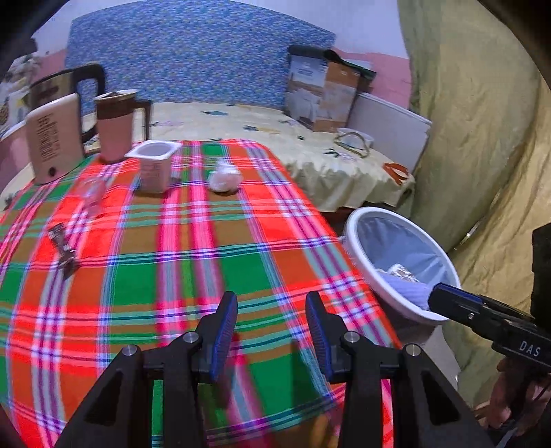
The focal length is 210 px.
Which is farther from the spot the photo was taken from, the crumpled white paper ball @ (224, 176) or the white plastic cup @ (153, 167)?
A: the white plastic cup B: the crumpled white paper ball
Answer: B
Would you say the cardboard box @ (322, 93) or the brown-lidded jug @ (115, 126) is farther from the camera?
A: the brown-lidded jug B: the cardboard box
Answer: B
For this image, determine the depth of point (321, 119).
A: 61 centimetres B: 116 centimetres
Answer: B
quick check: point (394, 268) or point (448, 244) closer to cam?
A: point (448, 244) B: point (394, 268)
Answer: B
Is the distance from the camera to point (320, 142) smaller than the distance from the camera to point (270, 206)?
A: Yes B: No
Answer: B
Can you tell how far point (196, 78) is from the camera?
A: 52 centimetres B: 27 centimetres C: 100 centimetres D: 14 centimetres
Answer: C
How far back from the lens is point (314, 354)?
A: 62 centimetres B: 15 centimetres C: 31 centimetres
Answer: B
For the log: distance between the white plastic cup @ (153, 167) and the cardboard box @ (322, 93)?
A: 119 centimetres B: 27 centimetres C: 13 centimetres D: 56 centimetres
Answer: A
